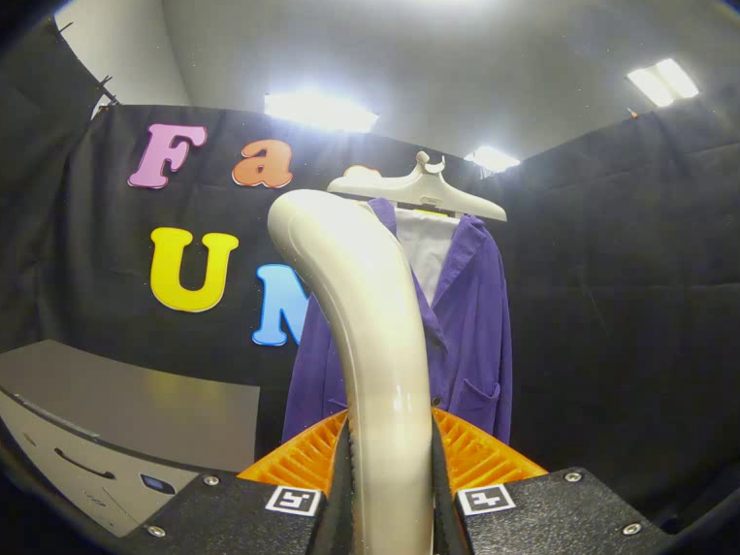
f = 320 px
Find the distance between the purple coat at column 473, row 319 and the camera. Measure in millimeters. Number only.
547
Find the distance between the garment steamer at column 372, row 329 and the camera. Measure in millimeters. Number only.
119
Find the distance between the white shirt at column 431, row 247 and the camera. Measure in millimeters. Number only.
573
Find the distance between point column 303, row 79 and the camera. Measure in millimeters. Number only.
2155
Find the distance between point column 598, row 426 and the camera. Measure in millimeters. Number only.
601
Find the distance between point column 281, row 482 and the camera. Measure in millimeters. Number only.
78
